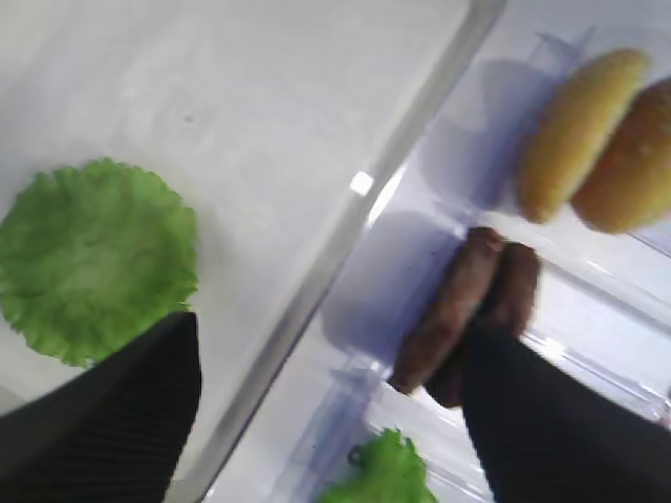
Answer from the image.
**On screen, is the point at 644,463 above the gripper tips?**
no

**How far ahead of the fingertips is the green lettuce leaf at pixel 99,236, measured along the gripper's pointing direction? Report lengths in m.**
0.157 metres

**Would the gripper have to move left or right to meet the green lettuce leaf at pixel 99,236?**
left

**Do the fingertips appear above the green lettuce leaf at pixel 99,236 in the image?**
no

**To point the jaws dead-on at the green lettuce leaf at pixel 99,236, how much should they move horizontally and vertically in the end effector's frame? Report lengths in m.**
left 0.129 metres, down 0.035 metres

